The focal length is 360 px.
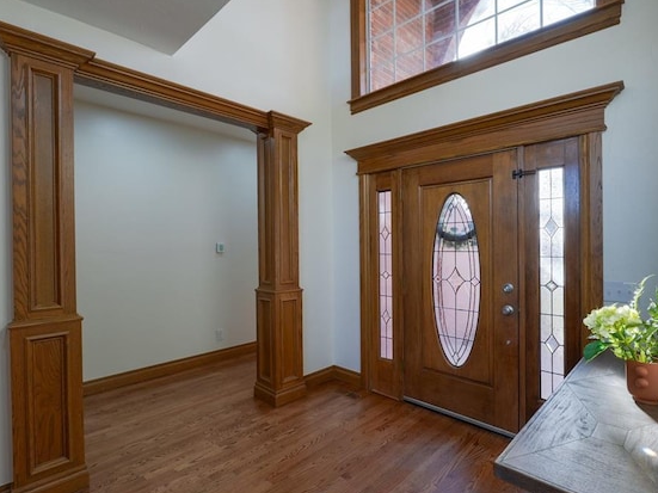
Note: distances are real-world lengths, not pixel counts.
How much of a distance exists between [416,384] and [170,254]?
114 inches

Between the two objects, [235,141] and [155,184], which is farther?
[235,141]

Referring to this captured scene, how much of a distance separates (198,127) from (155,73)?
175 centimetres

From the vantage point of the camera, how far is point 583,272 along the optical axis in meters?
2.20

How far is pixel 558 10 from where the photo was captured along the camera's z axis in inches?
94.4

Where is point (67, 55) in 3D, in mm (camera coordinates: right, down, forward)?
(-1469, -1072, 2000)

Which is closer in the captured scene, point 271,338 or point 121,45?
point 121,45

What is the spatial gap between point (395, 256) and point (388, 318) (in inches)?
22.9

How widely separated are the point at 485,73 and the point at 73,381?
3370 millimetres

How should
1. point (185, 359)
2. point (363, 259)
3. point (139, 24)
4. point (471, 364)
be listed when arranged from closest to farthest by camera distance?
1. point (139, 24)
2. point (471, 364)
3. point (363, 259)
4. point (185, 359)

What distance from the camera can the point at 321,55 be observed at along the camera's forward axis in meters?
3.64

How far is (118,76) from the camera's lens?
2291mm

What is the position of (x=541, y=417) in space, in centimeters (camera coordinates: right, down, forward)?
(72, 58, 121)

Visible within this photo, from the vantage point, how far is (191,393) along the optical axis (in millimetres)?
3366

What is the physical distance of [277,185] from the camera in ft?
10.2

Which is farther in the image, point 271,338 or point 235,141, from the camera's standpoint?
point 235,141

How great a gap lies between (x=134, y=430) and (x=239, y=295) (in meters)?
2.06

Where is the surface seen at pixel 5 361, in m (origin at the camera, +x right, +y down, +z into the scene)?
(-1.72, 0.61, 1.88)

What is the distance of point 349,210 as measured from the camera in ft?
11.5

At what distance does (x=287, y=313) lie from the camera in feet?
10.5

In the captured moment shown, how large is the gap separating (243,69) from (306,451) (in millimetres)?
2971

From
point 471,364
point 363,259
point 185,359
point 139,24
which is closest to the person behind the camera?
point 139,24

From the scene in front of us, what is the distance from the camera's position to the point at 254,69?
10.1 ft
